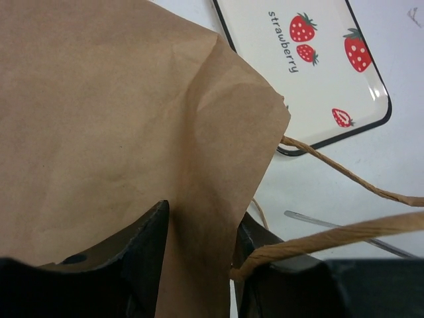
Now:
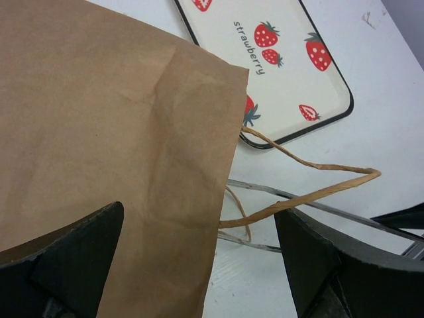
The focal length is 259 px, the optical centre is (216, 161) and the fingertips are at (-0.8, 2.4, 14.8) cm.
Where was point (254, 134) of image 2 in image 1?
[287, 144]
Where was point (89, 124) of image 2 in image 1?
[113, 132]
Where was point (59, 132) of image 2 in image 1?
[78, 140]
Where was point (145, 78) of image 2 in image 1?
[179, 76]
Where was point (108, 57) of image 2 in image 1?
[138, 45]
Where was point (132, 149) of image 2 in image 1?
[160, 163]
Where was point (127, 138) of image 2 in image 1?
[155, 148]
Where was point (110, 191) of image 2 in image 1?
[134, 214]
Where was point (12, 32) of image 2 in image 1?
[25, 12]
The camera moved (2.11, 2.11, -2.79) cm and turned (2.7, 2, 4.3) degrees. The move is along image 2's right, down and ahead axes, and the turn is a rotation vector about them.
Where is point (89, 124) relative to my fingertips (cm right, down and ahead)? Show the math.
In image 1: (113, 132)
Lens distortion: small
With the camera's turn undone = (113, 132) rotated by (-2.7, -2, -4.3) degrees = (101, 152)
Disparity in y = 152 - 124 = 28 px
Pixels from centre = 152 - 161 = -9 px
Depth = (focal length · move down - pixels from centre · move ahead) / disparity = (259 · 2.11 - (-9) · (-2.79)) / 28 = (546.49 - 25.11) / 28 = 521.38 / 28 = 18.6 cm
Right of the camera = (x - centre x) · depth / focal length = (89 - 216) · 18.6 / 259 = -9.1 cm
Down from the camera = (y - centre y) · depth / focal length = (124 - 161) · 18.6 / 259 = -2.7 cm
Offset = (right, down, depth) - fingertips = (-9.1, -2.7, 18.6) - (-0.8, 2.4, 14.8) = (-8.3, -5.1, 3.8) cm
Would the fingertips close on that exact spot? no
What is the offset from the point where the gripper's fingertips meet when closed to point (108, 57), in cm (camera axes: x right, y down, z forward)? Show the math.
In image 1: (138, 45)
Lens distortion: small
With the camera's turn undone = (138, 45) rotated by (-2.7, -2, -4.3) degrees = (122, 65)
Disparity in x = 122 - 108 = 14 px
Pixels from centre = 122 - 216 = -94 px
Depth = (focal length · move right - pixels from centre · move ahead) / disparity = (259 · 2.11 - (-94) · (-2.79)) / 14 = (546.49 - 262.26) / 14 = 284.23 / 14 = 20.3 cm
Right of the camera = (x - centre x) · depth / focal length = (108 - 216) · 20.3 / 259 = -8.5 cm
Down from the camera = (y - centre y) · depth / focal length = (57 - 161) · 20.3 / 259 = -8.2 cm
Offset = (right, down, depth) - fingertips = (-8.5, -8.2, 20.3) - (-0.8, 2.4, 14.8) = (-7.7, -10.6, 5.5) cm
Would the fingertips close on that exact spot? no
